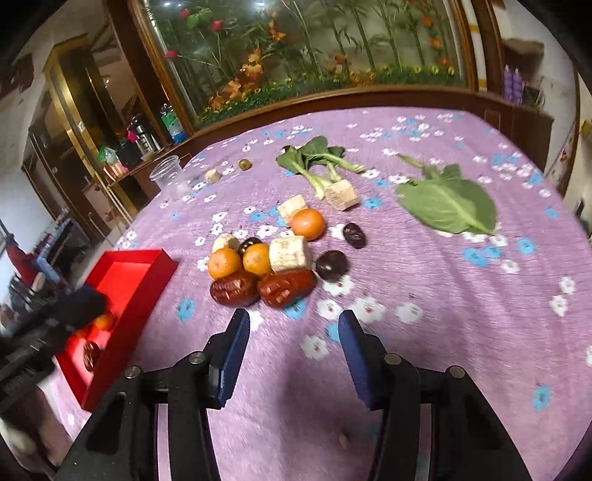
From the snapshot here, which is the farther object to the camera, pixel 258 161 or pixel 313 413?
pixel 258 161

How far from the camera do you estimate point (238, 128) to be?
3.954 feet

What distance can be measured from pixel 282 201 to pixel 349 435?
273 mm

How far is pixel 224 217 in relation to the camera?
1.049 ft

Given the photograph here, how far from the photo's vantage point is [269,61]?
0.914 m

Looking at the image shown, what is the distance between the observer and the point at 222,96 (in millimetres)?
1109

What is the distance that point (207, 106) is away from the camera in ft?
3.899

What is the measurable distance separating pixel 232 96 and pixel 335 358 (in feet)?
4.768

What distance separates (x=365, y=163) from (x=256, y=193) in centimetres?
17.7

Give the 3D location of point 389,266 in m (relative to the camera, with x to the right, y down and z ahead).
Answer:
(0.085, 0.010, 0.188)

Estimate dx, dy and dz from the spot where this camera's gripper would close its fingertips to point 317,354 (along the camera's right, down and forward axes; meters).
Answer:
(0.017, 0.036, 0.026)

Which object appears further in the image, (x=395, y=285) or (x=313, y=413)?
(x=395, y=285)

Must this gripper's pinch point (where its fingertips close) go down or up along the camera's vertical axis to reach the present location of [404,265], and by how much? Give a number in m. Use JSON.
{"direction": "up", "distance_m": 0.028}

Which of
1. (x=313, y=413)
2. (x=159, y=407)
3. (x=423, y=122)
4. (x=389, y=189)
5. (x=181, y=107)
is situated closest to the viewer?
(x=313, y=413)

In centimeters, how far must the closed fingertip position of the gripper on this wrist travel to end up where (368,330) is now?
6.5

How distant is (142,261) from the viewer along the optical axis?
306 millimetres

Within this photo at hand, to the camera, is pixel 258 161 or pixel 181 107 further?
pixel 181 107

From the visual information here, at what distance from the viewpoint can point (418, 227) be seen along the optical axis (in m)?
0.198

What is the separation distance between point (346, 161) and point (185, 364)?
32.4 cm

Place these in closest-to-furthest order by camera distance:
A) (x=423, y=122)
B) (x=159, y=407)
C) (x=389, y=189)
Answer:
(x=159, y=407) → (x=389, y=189) → (x=423, y=122)

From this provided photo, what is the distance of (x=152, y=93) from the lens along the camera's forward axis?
3.561 ft

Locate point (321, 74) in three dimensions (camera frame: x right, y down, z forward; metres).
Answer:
(0.160, -0.999, 0.959)

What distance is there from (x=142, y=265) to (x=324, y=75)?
1272mm

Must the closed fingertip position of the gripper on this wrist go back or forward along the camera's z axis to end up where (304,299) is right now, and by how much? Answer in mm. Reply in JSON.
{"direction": "forward", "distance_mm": 62}

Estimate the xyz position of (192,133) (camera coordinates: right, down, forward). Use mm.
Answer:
(-681, -830, 1278)

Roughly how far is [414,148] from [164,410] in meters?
0.489

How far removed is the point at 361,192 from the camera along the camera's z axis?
0.266 metres
